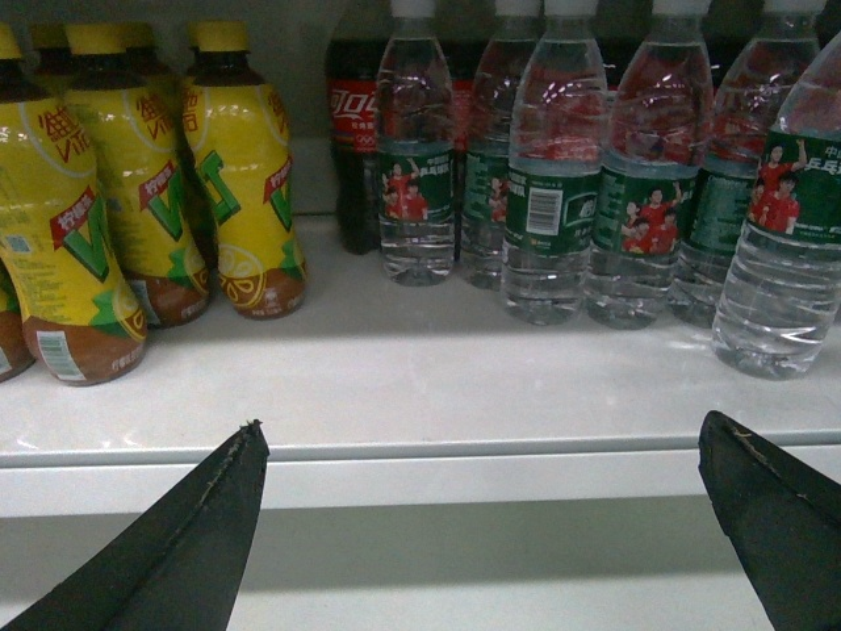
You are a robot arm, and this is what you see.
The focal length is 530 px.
Tell me the sideways offset of the cola bottle at (356, 130) relative to the end effector. I need it in centimetres. A rough figure will do.
7 centimetres left
Compute the depth of the cola bottle at (356, 130) in camera coordinates. I need it in centimetres. A rough figure will do.
45 centimetres
